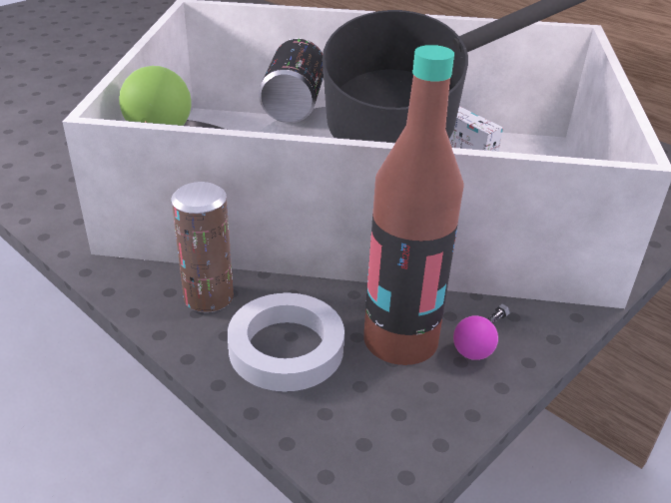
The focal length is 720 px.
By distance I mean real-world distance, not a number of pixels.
What's the as-the-crow-flies distance from the point at (72, 196) to the point at (605, 469)? Use a full sentence.
Answer: The direct distance between the point at (72, 196) and the point at (605, 469) works out to 116.4 cm.
From where this photo was taken, how far away is the point at (605, 469)? Use a full sentence.
Answer: Along the camera's viewing axis, the point at (605, 469) is 147.2 cm out.
I'd like the distance from the camera to the ball located at (475, 337). Use a full sentence.
Answer: The camera sees the ball located at (475, 337) at a depth of 68.5 cm.
Is the pot located at (386, 66) less than 68 cm out from the lens? (yes/no)
Answer: No
Distance of the can located at (293, 81) from the lens? Use a full sentence.
Answer: The z-distance from the camera to the can located at (293, 81) is 89.8 cm.
From this vantage point, how far off is the point at (523, 108)? Use a full sentence.
Answer: The depth of the point at (523, 108) is 107.0 cm.
